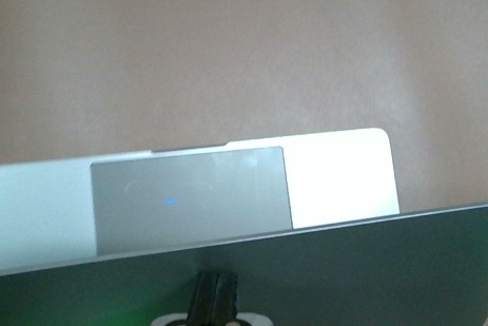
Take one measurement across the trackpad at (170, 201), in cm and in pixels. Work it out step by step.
Real size: about 13.4 cm
Opposite edges: (94, 209), (287, 189)
Apparent size = sqrt((287 - 94)^2 + (209 - 189)^2) = 194 px
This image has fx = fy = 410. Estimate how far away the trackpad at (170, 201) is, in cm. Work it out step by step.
Distance from the camera = focal length * real size / apparent size = 410 * 13.4 / 194 = 28.3 cm
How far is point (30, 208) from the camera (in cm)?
26.5
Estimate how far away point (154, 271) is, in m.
0.161
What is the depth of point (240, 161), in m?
0.293
